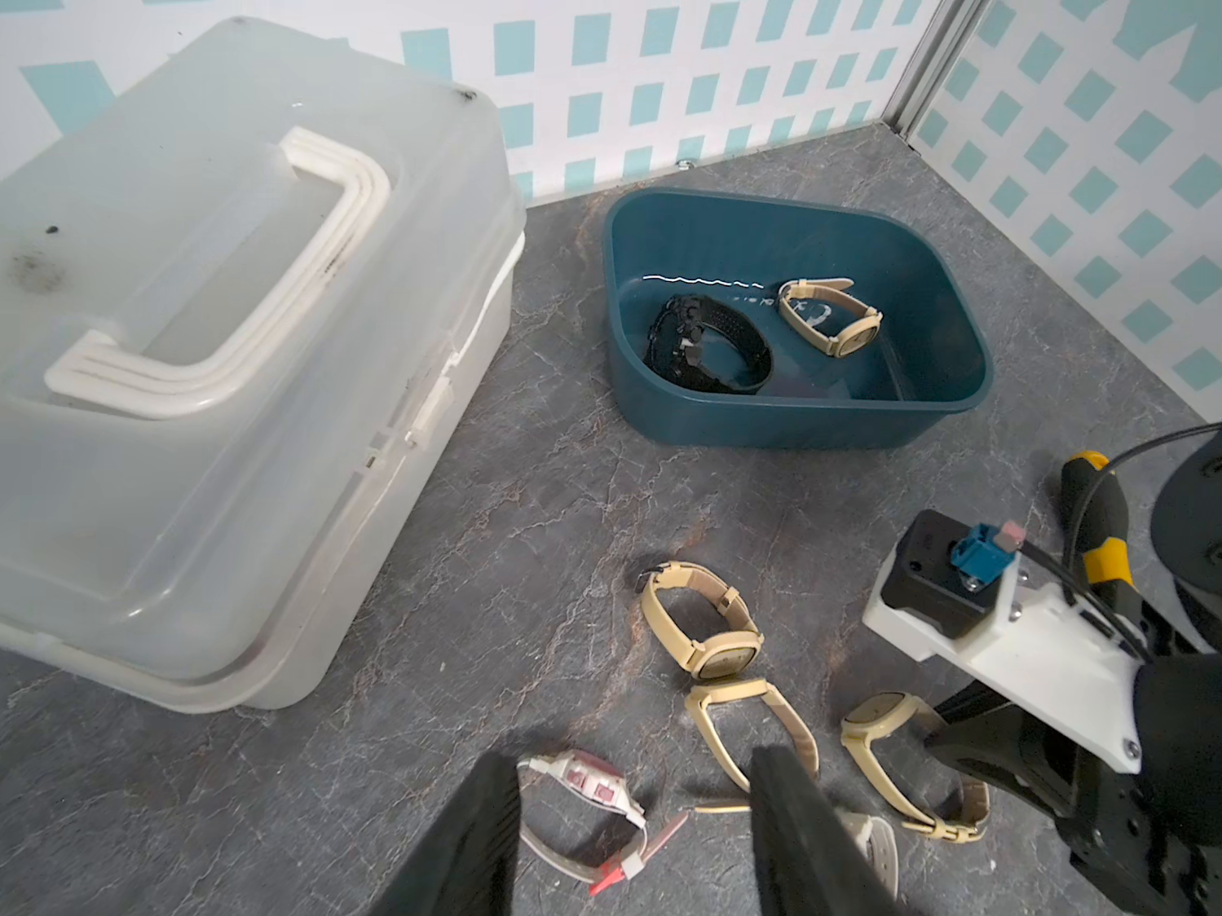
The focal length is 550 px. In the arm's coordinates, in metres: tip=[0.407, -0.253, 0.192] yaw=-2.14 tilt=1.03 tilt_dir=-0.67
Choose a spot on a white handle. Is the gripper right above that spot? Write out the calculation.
White handle: at (106, 375)
Where the gripper would land: (561, 816)
Offset right in the image: about -0.153 m
Offset up in the image: about 0.105 m
Image right, in the arm's axes = (cos(yaw), sin(yaw)) = (cos(-2.14), sin(-2.14)) = (-0.539, -0.842)
Image up, in the arm's axes = (-sin(yaw), cos(yaw)) = (0.842, -0.539)
Move = offset right * image right + offset up * image up = -0.153 * (-0.539, -0.842) + 0.105 * (0.842, -0.539) = (0.171, 0.072) m
Goal = tip + move = (0.407, -0.253) + (0.171, 0.072) = (0.578, -0.181) m
Length of the move = sqrt(0.171^2 + 0.072^2) = 0.186 m
Lined up (within 0.02 m)? 0.186 >= 0.02, so no
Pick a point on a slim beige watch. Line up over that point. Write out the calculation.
Slim beige watch: at (714, 657)
Where the gripper would land: (561, 816)
Offset right in the image: about 0.068 m
Offset up in the image: about 0.061 m
Image right, in the arm's axes = (cos(yaw), sin(yaw)) = (cos(-2.14), sin(-2.14)) = (-0.539, -0.842)
Image up, in the arm's axes = (-sin(yaw), cos(yaw)) = (0.842, -0.539)
Move = offset right * image right + offset up * image up = 0.068 * (-0.539, -0.842) + 0.061 * (0.842, -0.539) = (0.015, -0.090) m
Goal = tip + move = (0.407, -0.253) + (0.015, -0.090) = (0.422, -0.343) m
Length of the move = sqrt(0.015^2 + (-0.090)^2) = 0.091 m
Lined up to begin with (within 0.02 m)? 0.091 >= 0.02, so no
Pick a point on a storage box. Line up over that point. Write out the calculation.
Storage box: at (160, 372)
Where the gripper would land: (561, 816)
Offset right in the image: about -0.139 m
Offset up in the image: about 0.108 m
Image right, in the arm's axes = (cos(yaw), sin(yaw)) = (cos(-2.14), sin(-2.14)) = (-0.539, -0.842)
Image up, in the arm's axes = (-sin(yaw), cos(yaw)) = (0.842, -0.539)
Move = offset right * image right + offset up * image up = -0.139 * (-0.539, -0.842) + 0.108 * (0.842, -0.539) = (0.166, 0.059) m
Goal = tip + move = (0.407, -0.253) + (0.166, 0.059) = (0.573, -0.194) m
Length of the move = sqrt(0.166^2 + 0.059^2) = 0.176 m
Lined up to begin with (within 0.02 m)? 0.176 >= 0.02, so no
